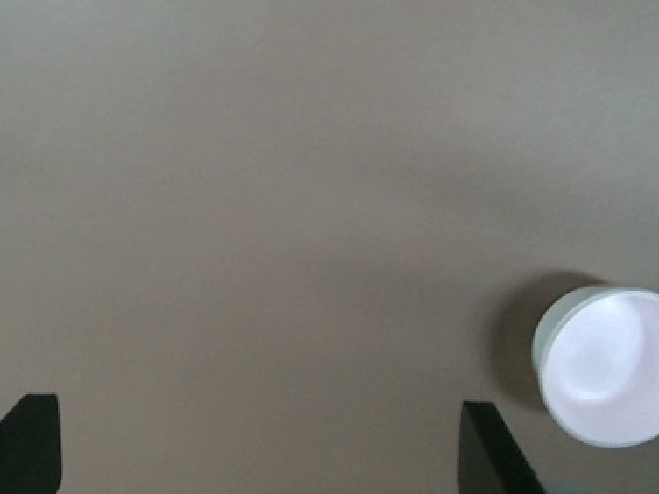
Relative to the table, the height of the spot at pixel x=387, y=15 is 0.0cm.
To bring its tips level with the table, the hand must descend 34.5cm.
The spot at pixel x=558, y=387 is 3.4cm above the table.
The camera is 49.8cm above the table.
